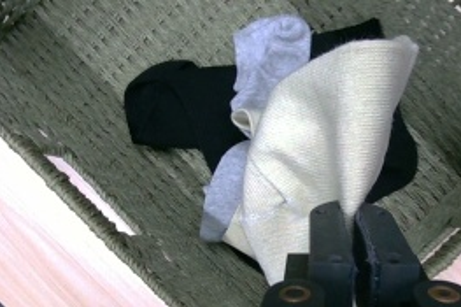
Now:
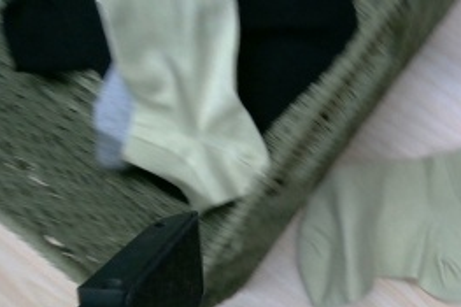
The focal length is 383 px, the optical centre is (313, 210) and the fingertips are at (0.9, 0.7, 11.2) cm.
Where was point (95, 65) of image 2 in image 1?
[203, 149]
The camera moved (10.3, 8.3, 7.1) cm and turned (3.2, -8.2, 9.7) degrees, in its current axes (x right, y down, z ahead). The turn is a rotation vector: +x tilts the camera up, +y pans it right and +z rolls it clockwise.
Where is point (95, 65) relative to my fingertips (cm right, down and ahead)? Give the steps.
Match in image 1: (203, 149)
Lens distortion: small
Without the rotation = (203, 149) rotated by (-3.2, 8.2, -9.7) degrees = (254, 186)
Parallax in x = 254 − 95 = 159 px
Pixels from centre = 254 − 313 = -59 px
Depth = (focal length × move right − pixels from centre × move ahead) ÷ parallax = (383 × 10.3 − (-59) × 7.1) ÷ 159 = (3944.9 − (-418.9)) ÷ 159 = 4363.8 ÷ 159 = 27.4 cm
Right of the camera ≈ -15.8 cm
Down from the camera ≈ -10.5 cm
Offset = (right, down, depth) − fingertips = (-15.8, -10.5, 27.4) − (0.9, 0.7, 11.2) = (-16.7, -11.2, 16.2) cm
Between the fingers? no
